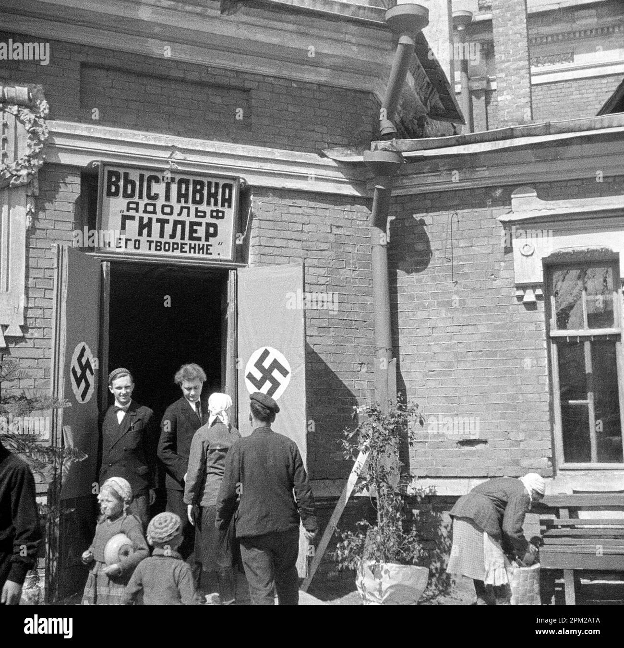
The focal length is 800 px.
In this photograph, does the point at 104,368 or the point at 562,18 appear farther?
the point at 562,18

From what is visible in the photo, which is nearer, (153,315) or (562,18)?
(153,315)

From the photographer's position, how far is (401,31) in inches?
322

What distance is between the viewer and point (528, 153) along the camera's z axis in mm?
8148

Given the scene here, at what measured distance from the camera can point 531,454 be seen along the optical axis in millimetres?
7918

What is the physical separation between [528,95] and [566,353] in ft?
10.1

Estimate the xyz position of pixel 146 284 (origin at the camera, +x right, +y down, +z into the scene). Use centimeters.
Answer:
(-203, -48, 984)

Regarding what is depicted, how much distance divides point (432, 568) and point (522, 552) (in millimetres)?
1524

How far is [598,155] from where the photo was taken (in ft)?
26.3

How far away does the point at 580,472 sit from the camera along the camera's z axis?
7.98m

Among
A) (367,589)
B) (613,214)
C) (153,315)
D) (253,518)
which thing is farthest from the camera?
(153,315)

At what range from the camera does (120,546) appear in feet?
17.0

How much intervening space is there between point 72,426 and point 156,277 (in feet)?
7.46

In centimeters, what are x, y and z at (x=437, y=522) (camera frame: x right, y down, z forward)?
(123, 196, 793)

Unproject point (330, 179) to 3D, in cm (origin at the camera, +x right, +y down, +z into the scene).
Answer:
(20, -152, 845)

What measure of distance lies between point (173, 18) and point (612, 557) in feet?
20.7

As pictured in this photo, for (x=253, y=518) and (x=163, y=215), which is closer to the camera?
(x=253, y=518)

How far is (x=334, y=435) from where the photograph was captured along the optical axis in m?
8.09

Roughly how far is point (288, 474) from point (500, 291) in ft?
11.7

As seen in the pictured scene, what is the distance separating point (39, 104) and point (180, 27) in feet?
5.21

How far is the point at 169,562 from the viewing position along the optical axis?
15.9 ft

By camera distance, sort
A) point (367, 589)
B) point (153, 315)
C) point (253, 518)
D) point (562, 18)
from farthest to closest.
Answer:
point (562, 18) → point (153, 315) → point (367, 589) → point (253, 518)

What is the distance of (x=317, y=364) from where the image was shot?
812 centimetres
